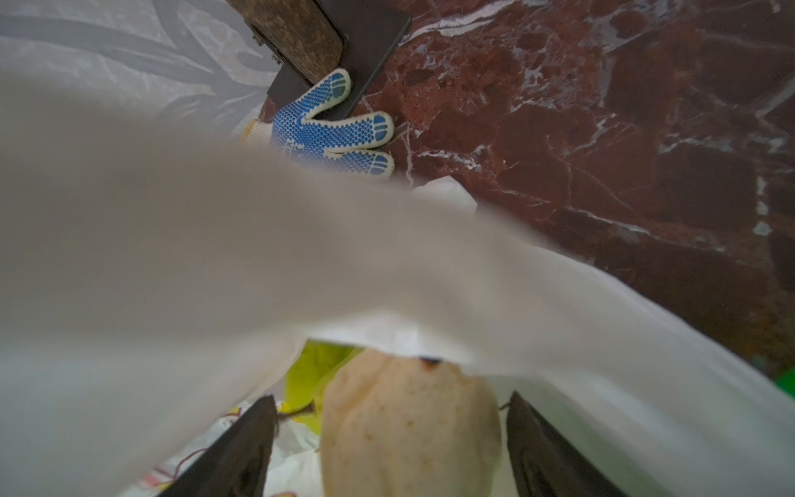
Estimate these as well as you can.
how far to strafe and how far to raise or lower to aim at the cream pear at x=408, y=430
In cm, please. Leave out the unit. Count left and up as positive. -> [-0.6, -0.1]
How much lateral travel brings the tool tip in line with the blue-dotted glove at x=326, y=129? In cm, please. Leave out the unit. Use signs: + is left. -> 6.5
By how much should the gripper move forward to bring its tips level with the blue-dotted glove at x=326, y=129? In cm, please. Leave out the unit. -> 23.9
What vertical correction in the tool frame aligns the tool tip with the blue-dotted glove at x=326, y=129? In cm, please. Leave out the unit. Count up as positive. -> 6.4
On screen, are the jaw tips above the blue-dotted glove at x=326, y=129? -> no
